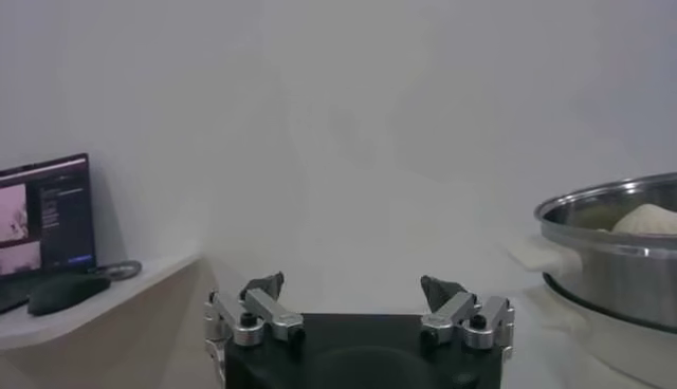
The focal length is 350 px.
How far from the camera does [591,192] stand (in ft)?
1.474

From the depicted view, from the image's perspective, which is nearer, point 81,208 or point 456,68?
point 456,68

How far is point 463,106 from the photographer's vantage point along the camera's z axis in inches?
26.02

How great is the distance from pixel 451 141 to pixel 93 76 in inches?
30.34

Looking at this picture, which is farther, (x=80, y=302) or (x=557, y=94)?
(x=557, y=94)

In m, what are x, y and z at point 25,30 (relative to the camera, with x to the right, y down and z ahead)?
(-0.687, -0.362, 0.755)

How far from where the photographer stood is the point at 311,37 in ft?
2.245

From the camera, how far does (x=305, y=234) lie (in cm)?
72.9

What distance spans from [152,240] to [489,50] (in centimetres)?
80.2

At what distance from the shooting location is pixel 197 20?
2.322 feet

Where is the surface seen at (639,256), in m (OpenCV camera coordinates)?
(0.227, 0.046, 0.262)

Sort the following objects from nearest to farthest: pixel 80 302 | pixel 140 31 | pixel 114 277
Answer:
pixel 80 302 < pixel 114 277 < pixel 140 31

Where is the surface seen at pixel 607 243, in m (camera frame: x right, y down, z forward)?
(0.218, 0.039, 0.281)

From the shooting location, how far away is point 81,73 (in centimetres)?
75.2

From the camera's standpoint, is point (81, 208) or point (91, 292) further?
point (81, 208)

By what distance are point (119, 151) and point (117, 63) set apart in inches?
7.37

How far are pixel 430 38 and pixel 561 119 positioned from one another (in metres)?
0.287

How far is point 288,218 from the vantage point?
730 millimetres

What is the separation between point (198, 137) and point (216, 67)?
0.496 feet

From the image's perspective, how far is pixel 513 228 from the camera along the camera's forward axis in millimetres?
674

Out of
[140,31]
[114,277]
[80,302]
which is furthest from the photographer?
[140,31]

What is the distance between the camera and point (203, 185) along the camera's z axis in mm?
746
